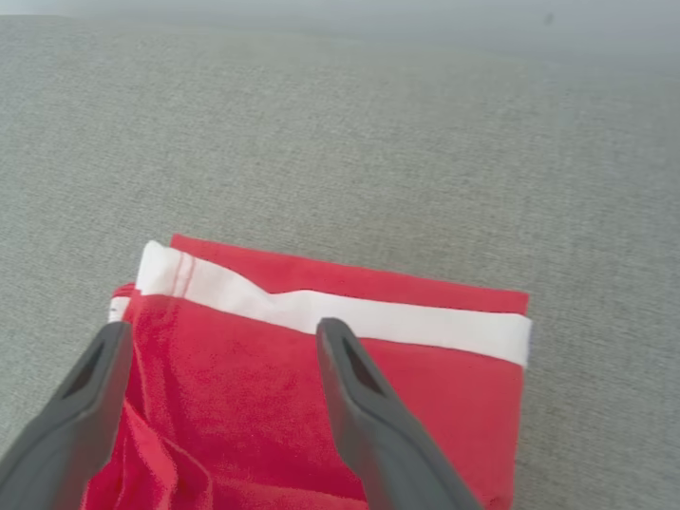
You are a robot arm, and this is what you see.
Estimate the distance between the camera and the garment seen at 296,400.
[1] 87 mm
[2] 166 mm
[2] 166 mm
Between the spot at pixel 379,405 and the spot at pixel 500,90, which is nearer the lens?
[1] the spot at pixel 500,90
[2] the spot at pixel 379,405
[2] the spot at pixel 379,405
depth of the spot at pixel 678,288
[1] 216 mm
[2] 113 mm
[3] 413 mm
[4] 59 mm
[1] 216 mm
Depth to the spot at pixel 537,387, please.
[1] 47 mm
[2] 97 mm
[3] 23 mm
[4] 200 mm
[4] 200 mm
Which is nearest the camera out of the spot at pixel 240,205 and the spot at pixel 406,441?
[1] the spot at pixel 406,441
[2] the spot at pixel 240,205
[1] the spot at pixel 406,441
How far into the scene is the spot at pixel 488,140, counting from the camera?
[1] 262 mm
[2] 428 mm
[1] 262 mm
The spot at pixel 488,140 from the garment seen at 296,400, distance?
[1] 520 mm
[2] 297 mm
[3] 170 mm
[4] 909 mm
[3] 170 mm
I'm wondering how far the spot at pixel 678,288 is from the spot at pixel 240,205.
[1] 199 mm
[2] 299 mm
[1] 199 mm
